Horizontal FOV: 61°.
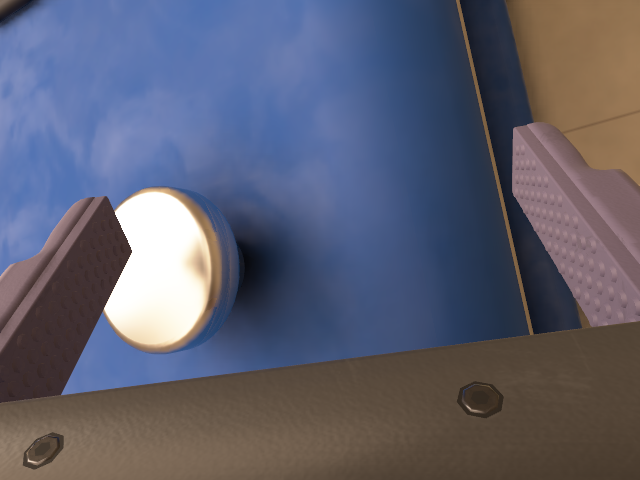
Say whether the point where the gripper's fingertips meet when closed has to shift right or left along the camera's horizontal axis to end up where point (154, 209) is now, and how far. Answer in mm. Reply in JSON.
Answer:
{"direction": "left", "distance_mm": 51}

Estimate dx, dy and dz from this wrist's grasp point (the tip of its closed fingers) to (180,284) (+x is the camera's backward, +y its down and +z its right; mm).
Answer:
(-18, 27, -41)

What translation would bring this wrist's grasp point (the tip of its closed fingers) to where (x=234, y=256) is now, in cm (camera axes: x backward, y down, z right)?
(-2.1, 1.8, -2.4)

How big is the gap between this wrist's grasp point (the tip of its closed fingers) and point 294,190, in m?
0.043

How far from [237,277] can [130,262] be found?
1.49 inches

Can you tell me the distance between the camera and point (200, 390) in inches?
2.64

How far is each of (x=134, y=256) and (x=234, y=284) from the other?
0.036 meters

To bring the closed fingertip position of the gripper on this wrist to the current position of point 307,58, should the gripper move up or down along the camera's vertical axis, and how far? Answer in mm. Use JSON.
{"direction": "up", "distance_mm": 51}

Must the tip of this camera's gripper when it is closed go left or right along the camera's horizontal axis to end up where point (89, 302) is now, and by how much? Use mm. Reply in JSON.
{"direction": "left", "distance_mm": 54}

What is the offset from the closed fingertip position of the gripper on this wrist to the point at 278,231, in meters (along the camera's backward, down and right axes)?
(-0.045, 0.010, -0.012)

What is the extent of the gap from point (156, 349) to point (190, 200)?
0.049 meters

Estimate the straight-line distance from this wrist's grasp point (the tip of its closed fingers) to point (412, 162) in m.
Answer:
0.047

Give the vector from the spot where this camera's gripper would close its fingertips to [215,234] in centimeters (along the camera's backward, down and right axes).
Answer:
(-1.6, 1.1, -2.9)

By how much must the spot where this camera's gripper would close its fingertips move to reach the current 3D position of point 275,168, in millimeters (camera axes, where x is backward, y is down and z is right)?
(-46, -13, -13)

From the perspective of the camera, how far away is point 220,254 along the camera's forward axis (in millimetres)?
168

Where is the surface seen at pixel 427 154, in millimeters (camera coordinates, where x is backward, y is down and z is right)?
(-185, -29, 36)

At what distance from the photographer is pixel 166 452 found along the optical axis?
60 millimetres

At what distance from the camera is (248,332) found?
201 millimetres

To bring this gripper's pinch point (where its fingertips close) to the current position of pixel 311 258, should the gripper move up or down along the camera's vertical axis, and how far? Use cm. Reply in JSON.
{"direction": "down", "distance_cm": 2.0}

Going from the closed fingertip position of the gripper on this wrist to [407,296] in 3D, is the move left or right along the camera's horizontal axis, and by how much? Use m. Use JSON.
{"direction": "right", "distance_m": 0.032}
